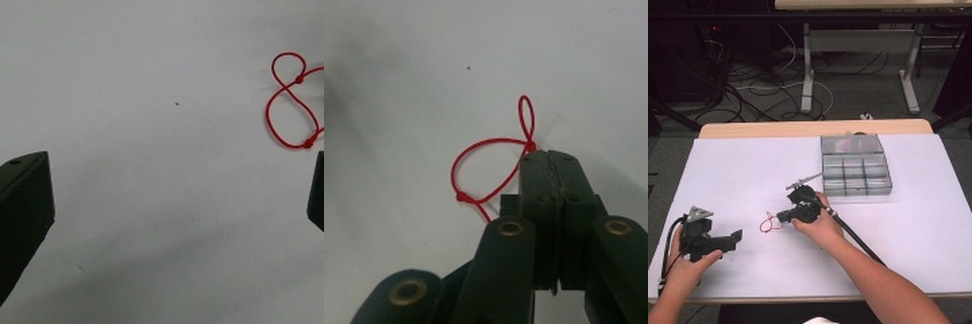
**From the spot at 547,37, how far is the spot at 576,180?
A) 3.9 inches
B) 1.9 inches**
A)

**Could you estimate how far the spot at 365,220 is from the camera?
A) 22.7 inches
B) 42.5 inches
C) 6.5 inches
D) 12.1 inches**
C)

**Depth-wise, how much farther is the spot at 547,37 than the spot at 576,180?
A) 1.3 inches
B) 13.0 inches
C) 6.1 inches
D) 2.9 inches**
D)

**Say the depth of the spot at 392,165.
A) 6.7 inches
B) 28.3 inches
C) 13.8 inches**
A)

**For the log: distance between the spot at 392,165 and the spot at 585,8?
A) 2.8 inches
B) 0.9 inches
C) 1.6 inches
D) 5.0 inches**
D)

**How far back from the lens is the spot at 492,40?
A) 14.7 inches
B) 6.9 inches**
B)

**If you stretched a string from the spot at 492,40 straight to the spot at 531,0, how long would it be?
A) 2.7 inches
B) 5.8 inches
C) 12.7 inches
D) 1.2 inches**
D)

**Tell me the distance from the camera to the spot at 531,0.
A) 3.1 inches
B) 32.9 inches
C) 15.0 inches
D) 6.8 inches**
D)

